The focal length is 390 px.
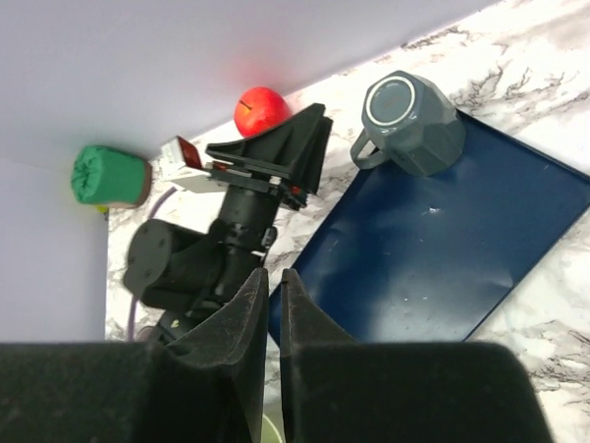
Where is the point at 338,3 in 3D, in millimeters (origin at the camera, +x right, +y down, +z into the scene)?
(47, -236, 417)

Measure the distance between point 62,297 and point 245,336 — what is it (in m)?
0.856

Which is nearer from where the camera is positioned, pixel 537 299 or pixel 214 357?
pixel 214 357

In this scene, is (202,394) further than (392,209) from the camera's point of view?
No

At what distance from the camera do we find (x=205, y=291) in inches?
13.43

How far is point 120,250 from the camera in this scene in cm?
81.1

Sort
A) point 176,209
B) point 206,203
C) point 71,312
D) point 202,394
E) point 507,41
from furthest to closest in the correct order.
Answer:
point 71,312 > point 176,209 > point 206,203 > point 507,41 > point 202,394

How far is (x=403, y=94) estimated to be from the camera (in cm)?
34.7

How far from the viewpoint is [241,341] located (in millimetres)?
81

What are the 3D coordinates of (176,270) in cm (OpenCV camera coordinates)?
(-9.6, 4.0, 30.9)

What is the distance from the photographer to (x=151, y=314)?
2.341ft

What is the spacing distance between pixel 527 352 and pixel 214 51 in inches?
18.93

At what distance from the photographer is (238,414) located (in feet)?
0.237

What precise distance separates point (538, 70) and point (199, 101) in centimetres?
44.9

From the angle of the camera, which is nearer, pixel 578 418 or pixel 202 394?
pixel 202 394

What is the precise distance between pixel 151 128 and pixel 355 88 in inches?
14.54

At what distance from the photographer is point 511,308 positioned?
1.216 ft

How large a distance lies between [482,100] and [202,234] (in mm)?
325

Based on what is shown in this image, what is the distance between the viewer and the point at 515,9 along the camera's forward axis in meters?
0.407

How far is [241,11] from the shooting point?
0.421 metres

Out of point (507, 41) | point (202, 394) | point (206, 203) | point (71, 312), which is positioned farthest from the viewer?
point (71, 312)

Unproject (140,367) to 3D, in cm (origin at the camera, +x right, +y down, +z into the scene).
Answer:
(-1.5, 1.4, 3.6)

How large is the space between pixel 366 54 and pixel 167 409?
529 mm
